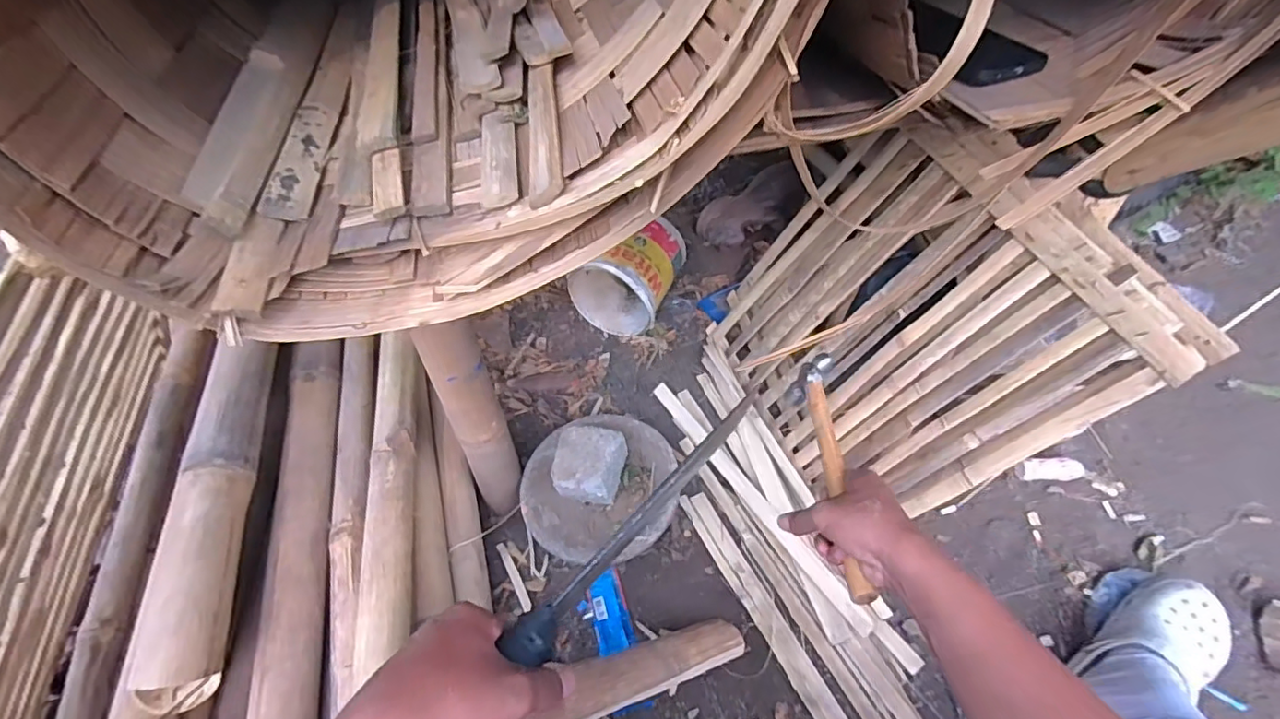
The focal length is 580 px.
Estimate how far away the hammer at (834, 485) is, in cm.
56.4
